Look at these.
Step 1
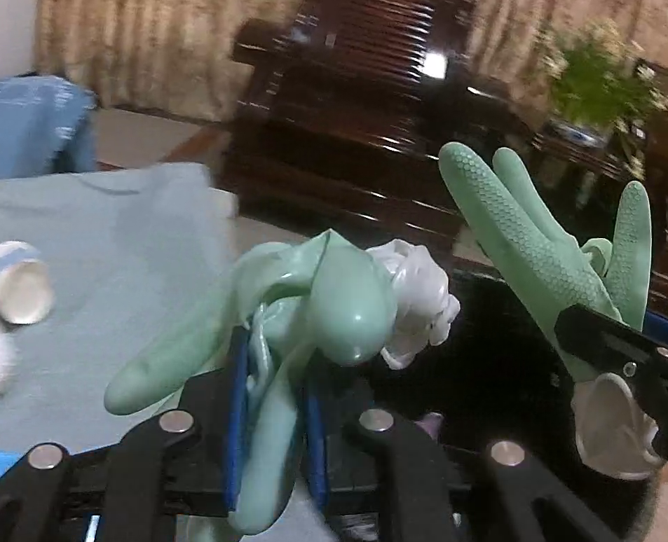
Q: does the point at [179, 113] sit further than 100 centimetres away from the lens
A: yes
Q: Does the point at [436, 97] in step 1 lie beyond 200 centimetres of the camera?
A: no
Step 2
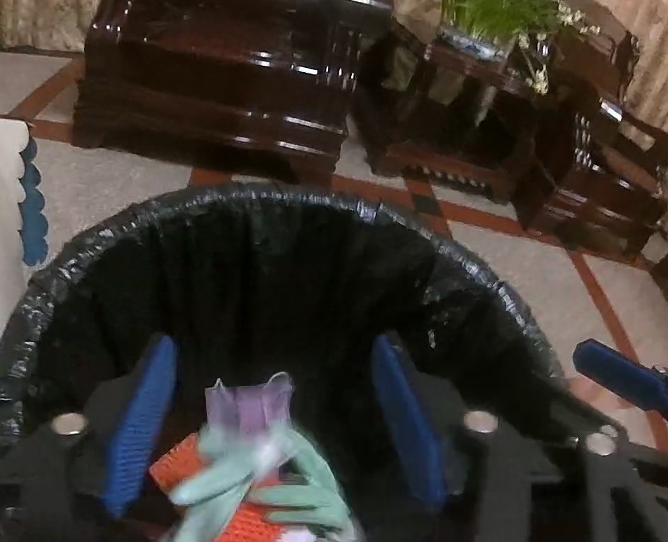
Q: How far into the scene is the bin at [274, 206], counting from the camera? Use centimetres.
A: 30 centimetres
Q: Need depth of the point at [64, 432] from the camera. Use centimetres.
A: 7 centimetres
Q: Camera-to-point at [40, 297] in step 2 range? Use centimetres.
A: 18 centimetres
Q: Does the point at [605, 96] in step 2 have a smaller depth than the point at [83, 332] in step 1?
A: no
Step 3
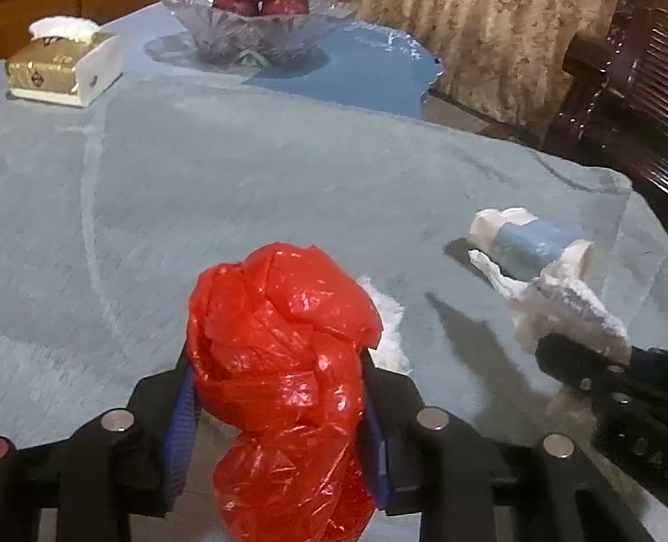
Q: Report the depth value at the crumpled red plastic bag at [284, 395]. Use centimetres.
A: 8 centimetres
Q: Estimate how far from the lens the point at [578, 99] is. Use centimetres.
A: 107 centimetres
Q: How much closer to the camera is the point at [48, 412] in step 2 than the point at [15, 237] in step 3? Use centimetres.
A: 6 centimetres
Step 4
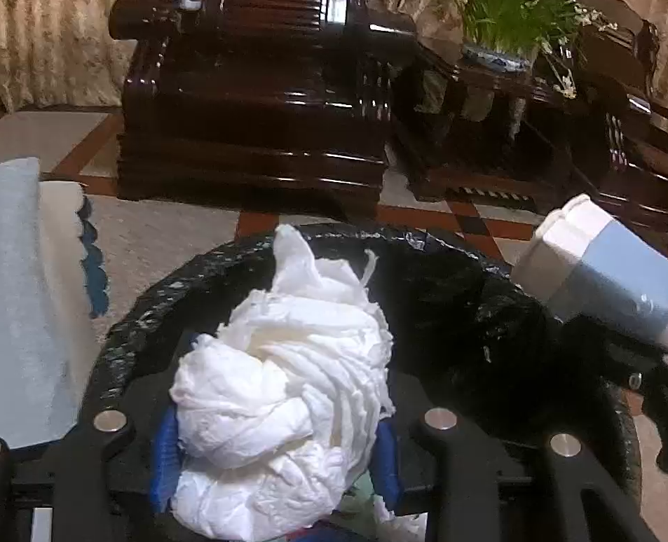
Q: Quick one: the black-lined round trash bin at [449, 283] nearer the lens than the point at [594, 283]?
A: no
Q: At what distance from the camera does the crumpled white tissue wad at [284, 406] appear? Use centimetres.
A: 9 centimetres
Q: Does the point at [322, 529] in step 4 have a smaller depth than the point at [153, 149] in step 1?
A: yes
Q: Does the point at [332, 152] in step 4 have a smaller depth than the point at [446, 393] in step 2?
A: no
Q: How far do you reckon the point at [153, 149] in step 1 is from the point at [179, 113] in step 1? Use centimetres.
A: 46 centimetres
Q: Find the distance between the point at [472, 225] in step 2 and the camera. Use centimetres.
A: 142 centimetres
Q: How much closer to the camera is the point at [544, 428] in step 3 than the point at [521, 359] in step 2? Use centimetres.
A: 8 centimetres
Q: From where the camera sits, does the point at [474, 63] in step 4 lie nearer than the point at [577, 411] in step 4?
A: no
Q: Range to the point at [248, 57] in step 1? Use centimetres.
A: 112 centimetres
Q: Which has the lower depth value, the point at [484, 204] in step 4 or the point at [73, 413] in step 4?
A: the point at [73, 413] in step 4
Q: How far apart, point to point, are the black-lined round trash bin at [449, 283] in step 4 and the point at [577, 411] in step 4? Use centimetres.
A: 15 centimetres
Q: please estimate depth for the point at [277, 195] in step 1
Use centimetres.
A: 131 centimetres
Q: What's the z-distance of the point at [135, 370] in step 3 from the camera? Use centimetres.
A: 19 centimetres
